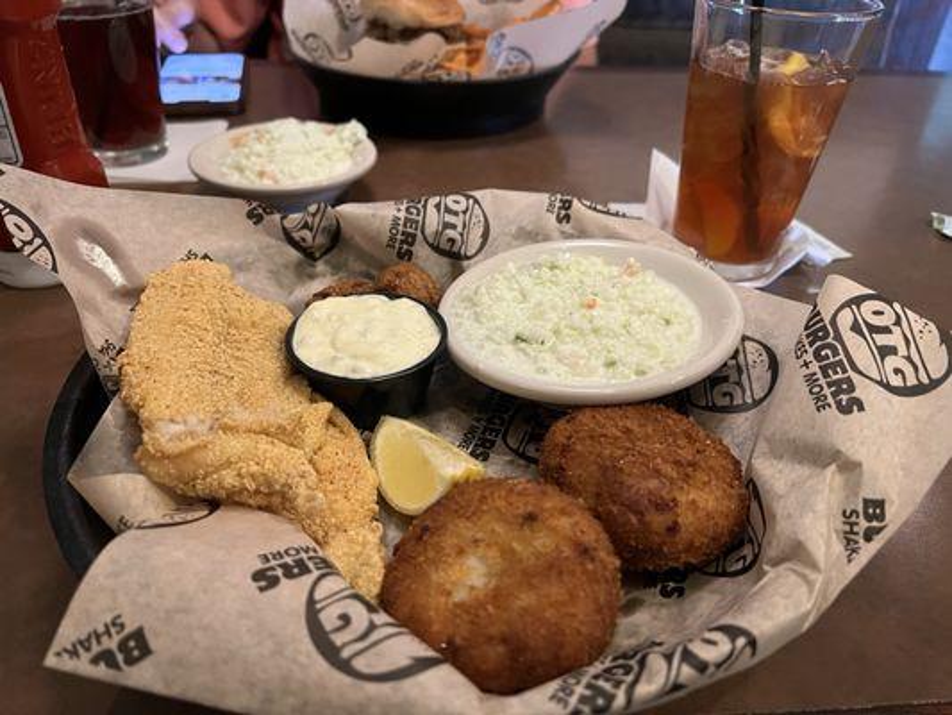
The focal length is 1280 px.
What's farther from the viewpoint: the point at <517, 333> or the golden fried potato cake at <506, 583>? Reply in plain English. Depth comparison of the point at <517, 333> and the golden fried potato cake at <506, 583>: the farther is the point at <517, 333>.
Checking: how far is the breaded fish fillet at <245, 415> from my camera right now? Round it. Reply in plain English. Judging by eye, the breaded fish fillet at <245, 415> is 47 centimetres from the camera.
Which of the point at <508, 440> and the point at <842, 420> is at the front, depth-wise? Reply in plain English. Comparing the point at <508, 440> with the point at <842, 420>, the nearer to the camera is the point at <842, 420>.
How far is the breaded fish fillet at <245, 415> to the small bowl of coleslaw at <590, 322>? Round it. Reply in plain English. As the crow flies, the breaded fish fillet at <245, 415> to the small bowl of coleslaw at <590, 322> is 15 centimetres.
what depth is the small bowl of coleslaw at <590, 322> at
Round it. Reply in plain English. Measured from the camera, the small bowl of coleslaw at <590, 322> is 52 centimetres away.
